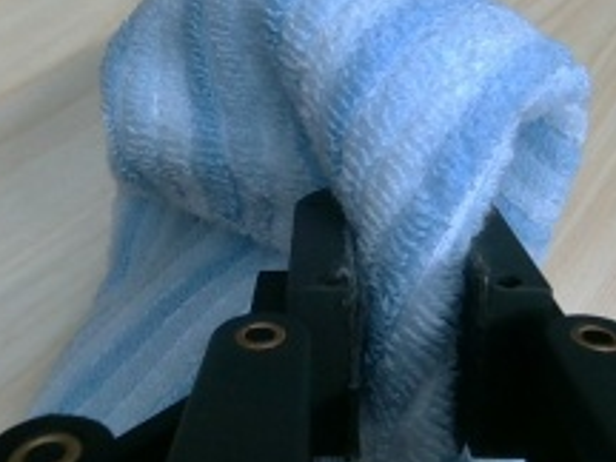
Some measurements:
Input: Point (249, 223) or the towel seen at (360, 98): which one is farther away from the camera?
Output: Point (249, 223).
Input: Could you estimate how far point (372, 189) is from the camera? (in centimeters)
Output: 8.6 centimeters.
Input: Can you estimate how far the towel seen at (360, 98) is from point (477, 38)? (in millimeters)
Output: 20 millimeters.
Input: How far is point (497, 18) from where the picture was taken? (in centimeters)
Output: 9.2 centimeters.
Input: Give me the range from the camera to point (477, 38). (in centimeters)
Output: 8.9 centimeters.
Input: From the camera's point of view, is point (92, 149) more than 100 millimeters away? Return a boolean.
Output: True
